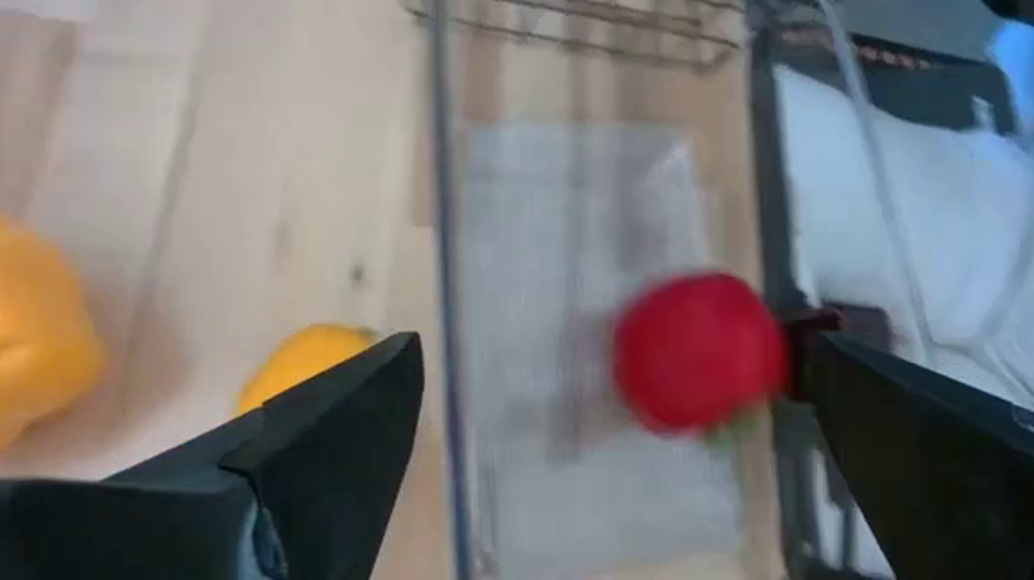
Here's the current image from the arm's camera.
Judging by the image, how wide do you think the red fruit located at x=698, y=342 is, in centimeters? 7.2 cm
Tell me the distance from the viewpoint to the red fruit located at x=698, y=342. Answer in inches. 9.1 in
